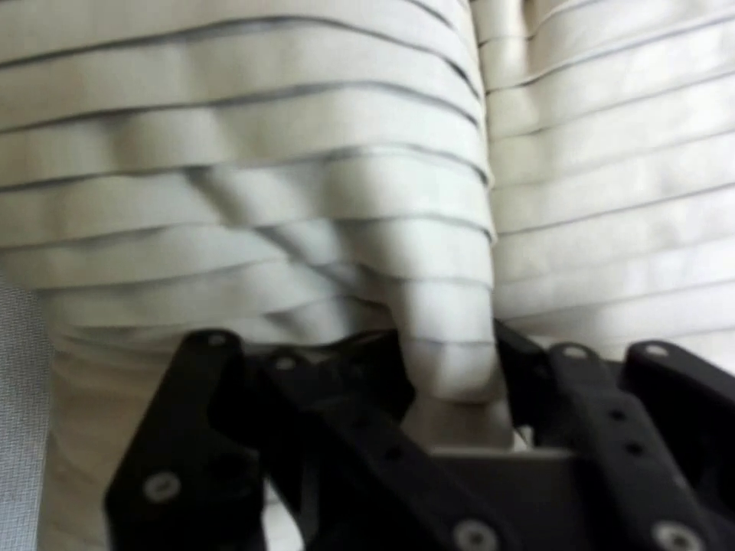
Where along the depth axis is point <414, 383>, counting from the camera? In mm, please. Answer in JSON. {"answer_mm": 107}
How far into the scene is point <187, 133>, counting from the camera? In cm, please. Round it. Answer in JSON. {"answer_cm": 11}
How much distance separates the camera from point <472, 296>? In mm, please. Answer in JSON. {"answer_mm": 131}
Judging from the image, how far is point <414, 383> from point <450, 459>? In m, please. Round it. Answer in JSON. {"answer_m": 0.02}
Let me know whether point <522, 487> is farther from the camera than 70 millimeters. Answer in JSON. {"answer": true}
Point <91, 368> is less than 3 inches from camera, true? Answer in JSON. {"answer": false}
